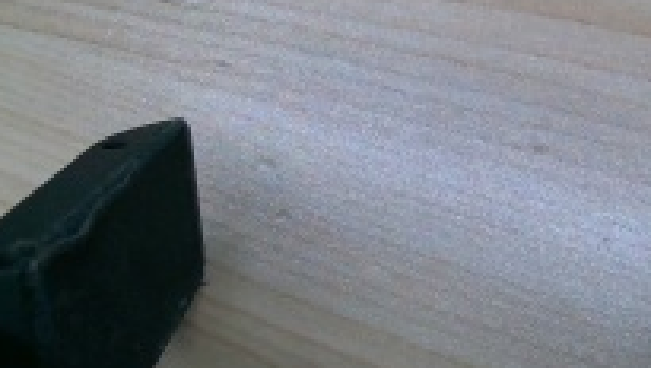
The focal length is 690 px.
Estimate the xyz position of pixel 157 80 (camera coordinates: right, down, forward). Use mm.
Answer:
(-27, -17, 119)

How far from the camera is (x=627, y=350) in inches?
3.59

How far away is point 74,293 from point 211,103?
5.5 centimetres

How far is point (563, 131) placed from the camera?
10.5cm

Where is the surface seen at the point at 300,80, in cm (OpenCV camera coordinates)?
(-0.4, -1.7, 11.5)

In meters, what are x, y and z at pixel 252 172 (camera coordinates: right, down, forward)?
(-0.011, -0.002, 0.110)

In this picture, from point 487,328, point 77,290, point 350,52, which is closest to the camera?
point 77,290

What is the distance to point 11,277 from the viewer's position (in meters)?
0.061

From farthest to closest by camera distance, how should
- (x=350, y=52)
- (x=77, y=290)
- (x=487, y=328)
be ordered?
(x=350, y=52) > (x=487, y=328) > (x=77, y=290)

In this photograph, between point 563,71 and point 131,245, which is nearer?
point 131,245

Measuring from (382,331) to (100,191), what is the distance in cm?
4.4

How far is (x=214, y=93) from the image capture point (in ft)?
0.382

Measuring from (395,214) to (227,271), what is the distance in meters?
0.026

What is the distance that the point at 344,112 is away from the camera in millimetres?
112

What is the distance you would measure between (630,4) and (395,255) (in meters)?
0.060

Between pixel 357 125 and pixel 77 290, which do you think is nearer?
pixel 77 290

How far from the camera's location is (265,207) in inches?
4.23

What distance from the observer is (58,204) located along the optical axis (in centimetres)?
7.1

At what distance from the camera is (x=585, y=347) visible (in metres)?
0.092

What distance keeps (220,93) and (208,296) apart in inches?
1.31

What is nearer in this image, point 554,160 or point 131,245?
point 131,245

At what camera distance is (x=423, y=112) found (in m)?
0.110

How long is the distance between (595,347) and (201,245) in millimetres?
57
